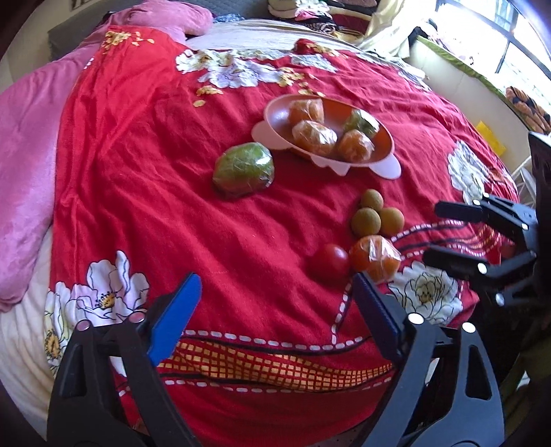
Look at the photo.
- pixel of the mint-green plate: Not visible
- wrapped orange pixel: column 375, row 258
- the red tomato depth value: 14.5 cm
- wrapped green fruit pixel: column 244, row 170
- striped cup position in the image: Striped cup not found
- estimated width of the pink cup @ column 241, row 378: Not in view
